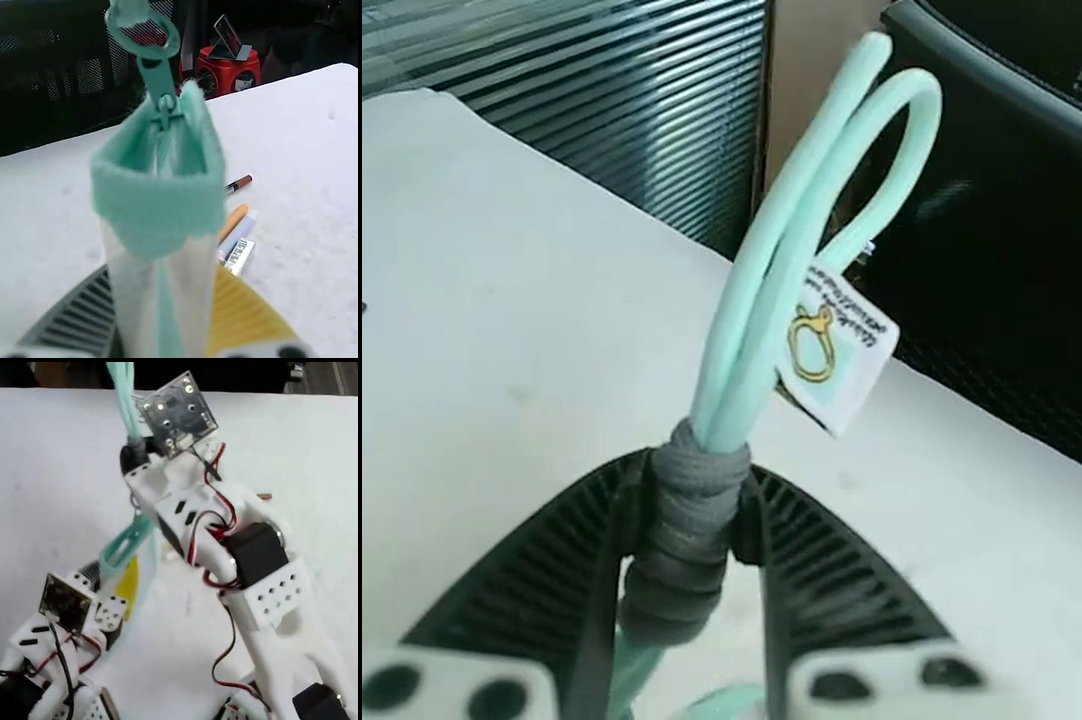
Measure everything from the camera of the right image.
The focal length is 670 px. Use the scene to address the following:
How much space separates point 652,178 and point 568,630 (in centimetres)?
109.6

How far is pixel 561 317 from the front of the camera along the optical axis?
0.517m

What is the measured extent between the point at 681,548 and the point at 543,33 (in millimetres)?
854

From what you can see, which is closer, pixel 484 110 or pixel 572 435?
pixel 572 435

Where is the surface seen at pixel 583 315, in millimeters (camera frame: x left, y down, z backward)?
(107, -34, -520)

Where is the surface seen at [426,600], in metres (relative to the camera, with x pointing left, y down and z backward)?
(0.158, 0.128, -0.362)

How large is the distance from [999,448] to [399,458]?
1.296 ft

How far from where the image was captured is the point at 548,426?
44.7cm

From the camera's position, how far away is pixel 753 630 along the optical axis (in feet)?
1.211

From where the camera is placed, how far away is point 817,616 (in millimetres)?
92

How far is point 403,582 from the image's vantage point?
36.7 centimetres

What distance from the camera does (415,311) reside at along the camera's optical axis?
0.505 metres

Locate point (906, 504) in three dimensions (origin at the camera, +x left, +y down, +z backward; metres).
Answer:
(-0.118, 0.093, -0.433)

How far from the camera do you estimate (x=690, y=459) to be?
0.122m

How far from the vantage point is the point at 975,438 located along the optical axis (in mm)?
475

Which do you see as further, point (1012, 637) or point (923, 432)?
point (923, 432)

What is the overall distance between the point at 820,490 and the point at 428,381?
273mm

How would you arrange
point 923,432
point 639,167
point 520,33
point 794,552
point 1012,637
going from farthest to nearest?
point 639,167 → point 520,33 → point 923,432 → point 1012,637 → point 794,552

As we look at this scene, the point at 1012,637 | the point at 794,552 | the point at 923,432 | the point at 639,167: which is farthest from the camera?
the point at 639,167

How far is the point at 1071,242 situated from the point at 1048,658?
11.28 inches

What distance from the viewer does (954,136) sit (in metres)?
0.511

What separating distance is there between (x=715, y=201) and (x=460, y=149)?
2.335 ft

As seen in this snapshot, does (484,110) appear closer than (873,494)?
No
